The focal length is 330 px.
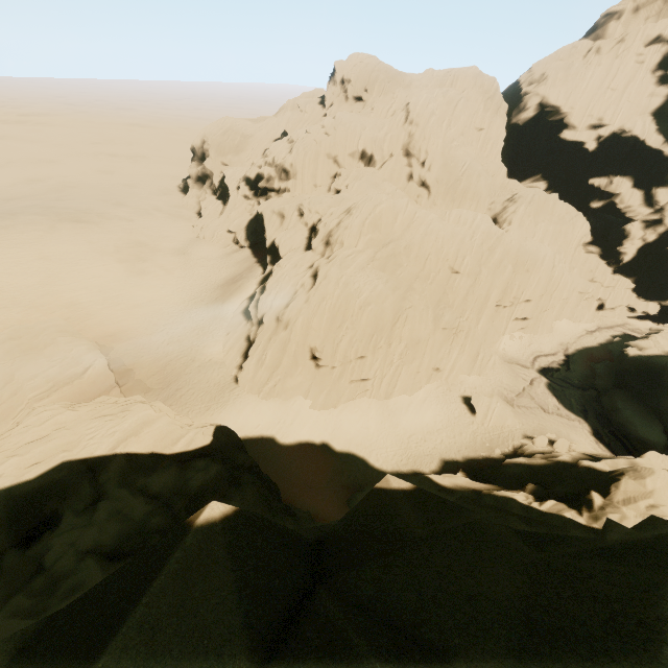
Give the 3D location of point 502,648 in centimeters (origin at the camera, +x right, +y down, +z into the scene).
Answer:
(54, 100, 106)

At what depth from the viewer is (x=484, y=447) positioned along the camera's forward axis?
31.1m

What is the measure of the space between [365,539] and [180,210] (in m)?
77.8

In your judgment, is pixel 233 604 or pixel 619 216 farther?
pixel 619 216

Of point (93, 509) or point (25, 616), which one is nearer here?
point (25, 616)

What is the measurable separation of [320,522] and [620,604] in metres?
24.5

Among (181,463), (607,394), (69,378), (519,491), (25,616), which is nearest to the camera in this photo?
(25,616)

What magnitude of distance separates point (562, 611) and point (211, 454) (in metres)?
18.5

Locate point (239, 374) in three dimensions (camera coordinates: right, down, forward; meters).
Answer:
(-8.81, 3.75, 31.16)

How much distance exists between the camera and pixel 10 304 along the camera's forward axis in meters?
32.7

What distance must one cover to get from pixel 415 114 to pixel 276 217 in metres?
24.5

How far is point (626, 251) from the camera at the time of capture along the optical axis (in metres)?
47.2

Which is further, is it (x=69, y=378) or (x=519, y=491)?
(x=69, y=378)

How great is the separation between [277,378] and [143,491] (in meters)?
16.9

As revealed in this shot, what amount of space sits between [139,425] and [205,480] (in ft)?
13.3

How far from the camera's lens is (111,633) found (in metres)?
1.01

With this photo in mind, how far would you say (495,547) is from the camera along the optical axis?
59.8 inches

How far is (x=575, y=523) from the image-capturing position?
16.1ft

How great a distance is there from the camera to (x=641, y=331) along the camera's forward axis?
49.2m

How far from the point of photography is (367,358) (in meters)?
30.6

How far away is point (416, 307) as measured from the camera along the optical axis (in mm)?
33562

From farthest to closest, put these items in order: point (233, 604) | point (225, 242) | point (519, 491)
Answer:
point (225, 242)
point (519, 491)
point (233, 604)

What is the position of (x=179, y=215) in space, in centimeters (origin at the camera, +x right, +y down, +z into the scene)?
(-3011, -2301, 6488)
